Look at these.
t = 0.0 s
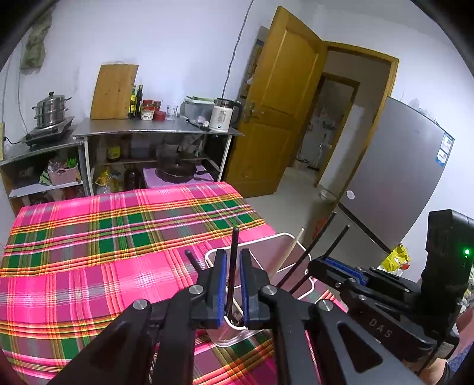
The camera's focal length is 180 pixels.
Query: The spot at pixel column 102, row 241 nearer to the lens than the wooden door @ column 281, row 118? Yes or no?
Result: yes
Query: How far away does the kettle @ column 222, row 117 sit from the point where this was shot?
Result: roughly 1.14 metres
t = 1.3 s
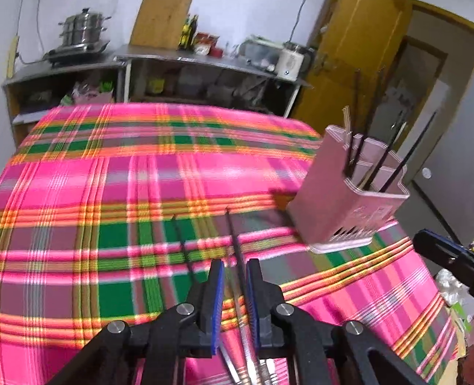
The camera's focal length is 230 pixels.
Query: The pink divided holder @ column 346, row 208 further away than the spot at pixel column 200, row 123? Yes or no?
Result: no
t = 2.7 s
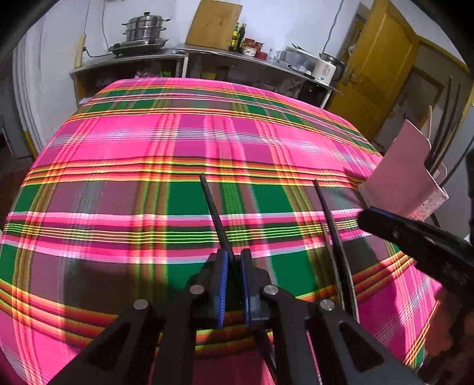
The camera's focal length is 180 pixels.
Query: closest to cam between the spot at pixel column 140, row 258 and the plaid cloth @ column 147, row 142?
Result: the spot at pixel column 140, row 258
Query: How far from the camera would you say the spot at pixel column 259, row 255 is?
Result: roughly 0.14 metres
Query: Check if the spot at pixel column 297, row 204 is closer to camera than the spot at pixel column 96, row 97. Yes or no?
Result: yes
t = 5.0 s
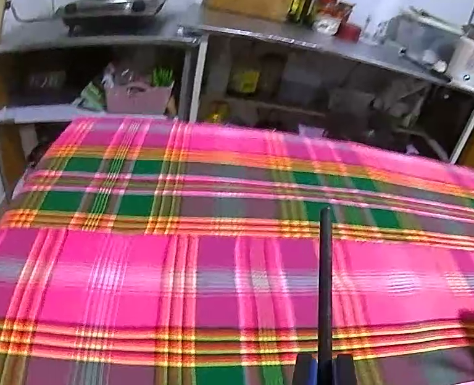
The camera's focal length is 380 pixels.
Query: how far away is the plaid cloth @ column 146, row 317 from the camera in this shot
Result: roughly 0.27 metres
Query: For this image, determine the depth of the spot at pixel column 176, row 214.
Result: roughly 0.38 metres
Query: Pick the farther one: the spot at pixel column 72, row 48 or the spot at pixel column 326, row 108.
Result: the spot at pixel column 326, row 108
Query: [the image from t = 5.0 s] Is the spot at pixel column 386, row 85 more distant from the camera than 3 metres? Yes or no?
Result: no
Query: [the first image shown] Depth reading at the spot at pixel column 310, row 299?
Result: roughly 0.34 metres
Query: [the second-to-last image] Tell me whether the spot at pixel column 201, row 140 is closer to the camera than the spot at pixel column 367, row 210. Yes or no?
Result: no
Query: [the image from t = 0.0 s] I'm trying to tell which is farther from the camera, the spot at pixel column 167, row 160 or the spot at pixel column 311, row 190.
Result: the spot at pixel column 311, row 190
